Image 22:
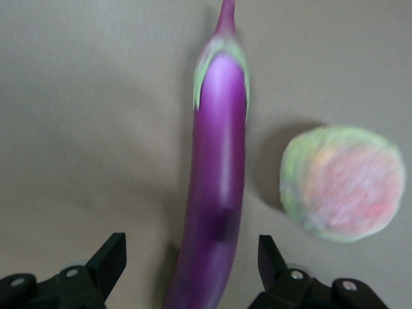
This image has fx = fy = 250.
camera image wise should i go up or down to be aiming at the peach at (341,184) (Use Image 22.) Move the hand up.
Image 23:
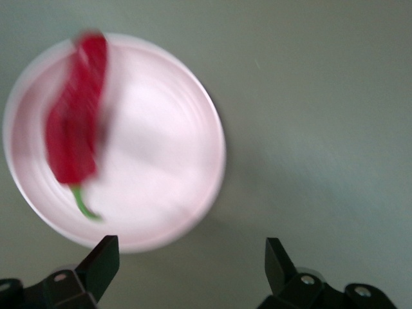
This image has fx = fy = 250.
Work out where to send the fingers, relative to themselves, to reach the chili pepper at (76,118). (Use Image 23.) Roughly 3.7 in to the left, 3.5 in up and 1.6 in forward.
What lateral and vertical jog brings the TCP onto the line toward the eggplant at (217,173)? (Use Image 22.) Move 0.6 in to the right and 2.1 in up.
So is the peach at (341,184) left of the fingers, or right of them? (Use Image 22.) Right, no doubt.
